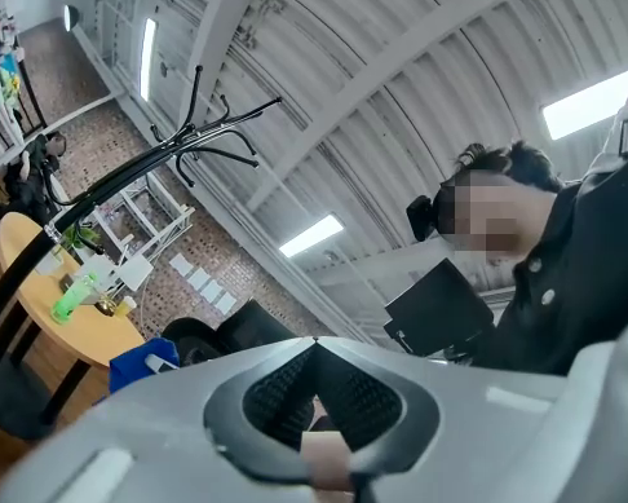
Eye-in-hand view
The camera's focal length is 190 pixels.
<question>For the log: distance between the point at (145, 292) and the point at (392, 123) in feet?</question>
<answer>About 11.4 ft.</answer>
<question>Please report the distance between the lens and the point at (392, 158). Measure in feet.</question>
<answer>About 5.4 ft.</answer>
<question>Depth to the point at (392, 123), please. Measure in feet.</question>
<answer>About 4.7 ft.</answer>
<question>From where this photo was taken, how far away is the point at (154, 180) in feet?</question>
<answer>About 6.6 ft.</answer>
